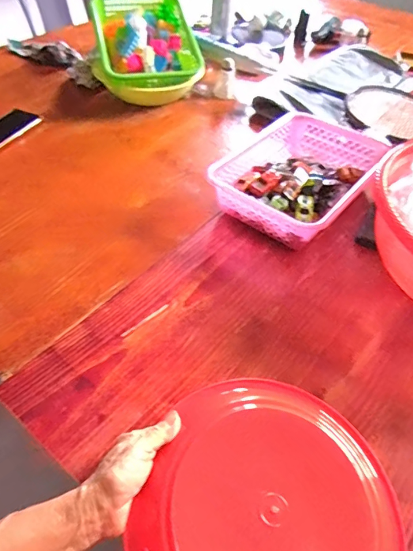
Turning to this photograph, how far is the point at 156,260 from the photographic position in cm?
64.2

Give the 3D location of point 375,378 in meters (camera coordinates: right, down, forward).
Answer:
(0.209, 0.127, 0.521)

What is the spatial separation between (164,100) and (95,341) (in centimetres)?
64.9

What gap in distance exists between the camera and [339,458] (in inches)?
16.39

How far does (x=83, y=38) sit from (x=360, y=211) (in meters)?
1.073

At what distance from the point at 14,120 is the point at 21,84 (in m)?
0.160

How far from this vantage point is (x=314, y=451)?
0.416m

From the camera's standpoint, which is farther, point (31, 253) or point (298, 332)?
point (31, 253)

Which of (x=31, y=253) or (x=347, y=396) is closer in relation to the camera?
(x=347, y=396)

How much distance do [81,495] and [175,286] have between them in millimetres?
311

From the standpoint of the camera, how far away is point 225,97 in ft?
3.356

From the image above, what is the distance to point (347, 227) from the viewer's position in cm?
71.4

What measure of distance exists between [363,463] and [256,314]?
226 mm

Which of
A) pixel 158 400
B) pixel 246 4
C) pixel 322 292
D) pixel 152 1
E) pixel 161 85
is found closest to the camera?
pixel 158 400

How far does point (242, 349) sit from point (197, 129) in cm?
57.3

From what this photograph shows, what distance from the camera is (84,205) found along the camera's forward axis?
72.9 cm

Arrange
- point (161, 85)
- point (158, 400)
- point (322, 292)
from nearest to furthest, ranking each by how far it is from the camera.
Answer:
point (158, 400)
point (322, 292)
point (161, 85)

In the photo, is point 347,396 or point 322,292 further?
point 322,292

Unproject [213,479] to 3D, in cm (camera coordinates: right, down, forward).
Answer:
(0.6, 18.8, 38.6)

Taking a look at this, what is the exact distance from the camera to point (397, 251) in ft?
1.975

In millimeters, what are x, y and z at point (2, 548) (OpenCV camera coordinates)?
(-161, 216, 331)

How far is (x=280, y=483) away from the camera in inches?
15.57

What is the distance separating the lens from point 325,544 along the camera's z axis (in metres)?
0.371
